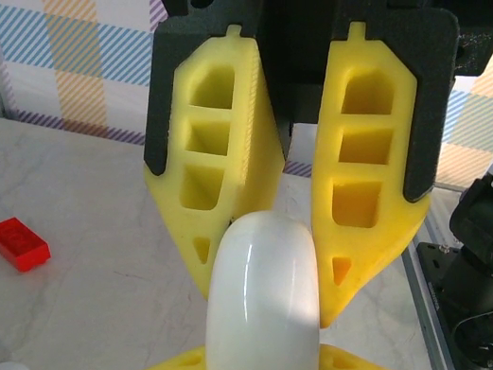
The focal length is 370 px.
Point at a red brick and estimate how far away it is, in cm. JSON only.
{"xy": [16, 243], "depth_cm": 36.9}
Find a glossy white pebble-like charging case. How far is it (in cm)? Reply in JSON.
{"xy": [262, 322], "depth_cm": 5.8}
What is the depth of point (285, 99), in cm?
11.8
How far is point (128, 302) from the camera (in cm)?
36.2
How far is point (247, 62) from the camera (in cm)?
8.4
